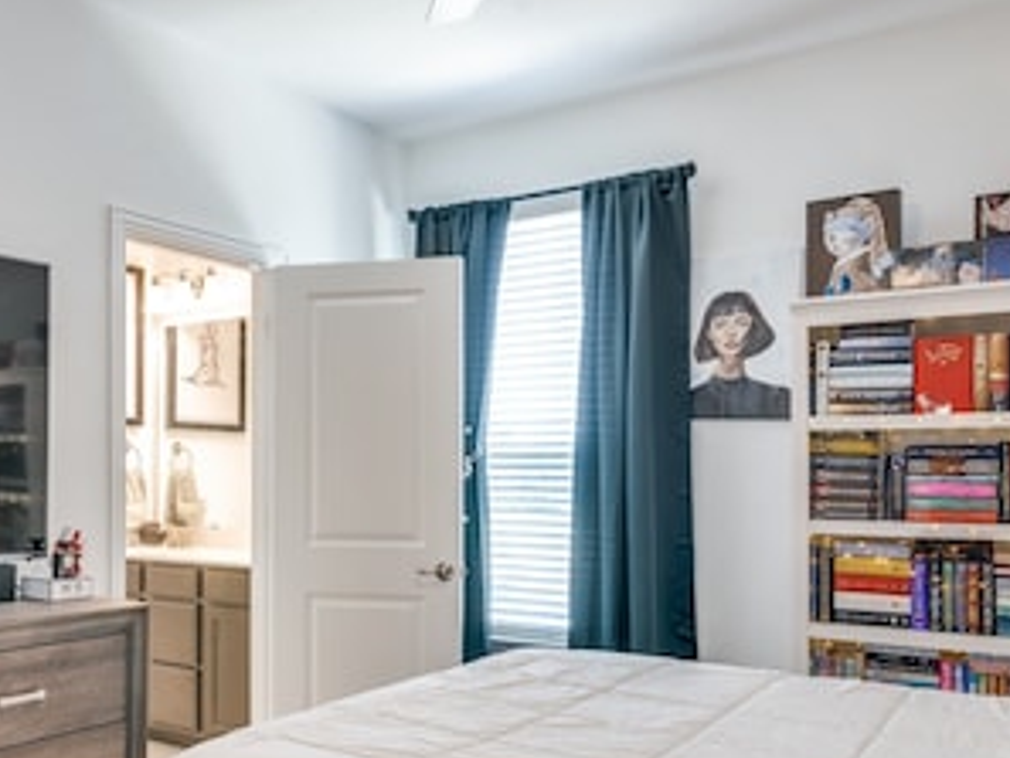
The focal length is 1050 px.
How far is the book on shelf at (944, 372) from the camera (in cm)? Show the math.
Endpoints: (945, 333), (945, 413)
Physical span ≈ 24.4 cm
Apparent span = 413 - 333 = 80 px
Distance from the camera = focal length * physical span / apparent span = 1050 * 24.4 / 80 = 320.2 cm
